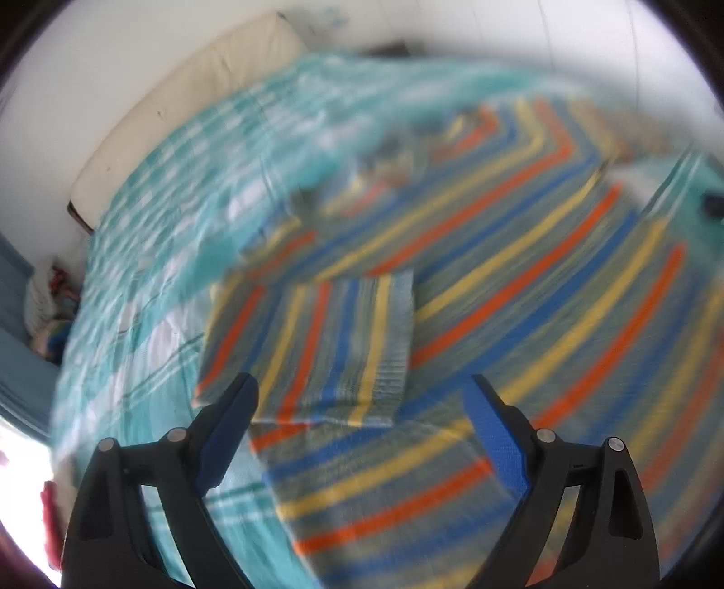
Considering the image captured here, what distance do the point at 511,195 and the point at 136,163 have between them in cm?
161.6

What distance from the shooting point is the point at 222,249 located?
342mm

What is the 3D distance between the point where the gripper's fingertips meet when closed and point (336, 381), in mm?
54

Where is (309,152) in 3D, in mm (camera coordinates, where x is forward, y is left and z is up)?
(379, 73, 222)

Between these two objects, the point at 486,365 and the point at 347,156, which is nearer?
the point at 486,365

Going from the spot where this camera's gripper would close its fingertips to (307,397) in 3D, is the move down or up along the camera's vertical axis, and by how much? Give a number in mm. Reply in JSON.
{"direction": "down", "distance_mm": 31}

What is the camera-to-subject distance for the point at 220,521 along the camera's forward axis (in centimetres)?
15.3

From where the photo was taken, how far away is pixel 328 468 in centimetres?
15.1

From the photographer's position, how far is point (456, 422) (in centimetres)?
13.9

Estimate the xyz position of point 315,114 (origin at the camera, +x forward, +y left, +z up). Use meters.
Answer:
(0.521, 0.093, 0.410)

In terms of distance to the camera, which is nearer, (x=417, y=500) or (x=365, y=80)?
(x=417, y=500)

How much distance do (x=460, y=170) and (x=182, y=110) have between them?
1.470 meters

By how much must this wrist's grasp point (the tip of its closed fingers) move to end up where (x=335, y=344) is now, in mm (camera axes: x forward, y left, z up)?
(64, 15, 3)

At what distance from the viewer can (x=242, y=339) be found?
0.713 feet

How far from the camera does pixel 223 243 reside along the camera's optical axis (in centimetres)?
34.9

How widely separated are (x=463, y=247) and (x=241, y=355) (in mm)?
191

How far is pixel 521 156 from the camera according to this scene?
0.715ft

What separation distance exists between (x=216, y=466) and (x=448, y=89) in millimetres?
521

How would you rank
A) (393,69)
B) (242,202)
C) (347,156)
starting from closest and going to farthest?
1. (347,156)
2. (242,202)
3. (393,69)

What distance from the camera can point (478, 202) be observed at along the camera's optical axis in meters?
0.212

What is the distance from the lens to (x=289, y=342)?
20.7 cm

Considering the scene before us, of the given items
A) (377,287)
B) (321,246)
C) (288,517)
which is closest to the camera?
(288,517)

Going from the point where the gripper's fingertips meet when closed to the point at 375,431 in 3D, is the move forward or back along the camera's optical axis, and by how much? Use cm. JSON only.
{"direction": "forward", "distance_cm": 2.3}

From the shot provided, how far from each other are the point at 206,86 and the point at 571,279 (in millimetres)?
1602

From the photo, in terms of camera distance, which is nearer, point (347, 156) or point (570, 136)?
point (570, 136)

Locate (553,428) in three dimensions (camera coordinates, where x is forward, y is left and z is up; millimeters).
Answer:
(112, -105, -69)

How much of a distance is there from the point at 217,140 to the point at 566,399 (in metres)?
1.268
